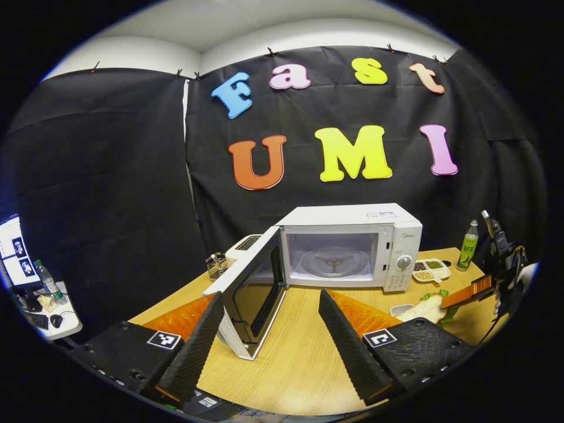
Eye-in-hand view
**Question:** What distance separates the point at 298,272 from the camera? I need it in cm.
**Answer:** 57.2 cm

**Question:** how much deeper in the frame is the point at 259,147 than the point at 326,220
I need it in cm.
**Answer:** 36.7 cm

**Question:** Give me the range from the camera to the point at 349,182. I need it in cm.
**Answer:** 79.8 cm

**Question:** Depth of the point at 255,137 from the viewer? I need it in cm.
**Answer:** 86.2 cm

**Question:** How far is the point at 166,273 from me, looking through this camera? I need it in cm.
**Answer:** 79.2 cm

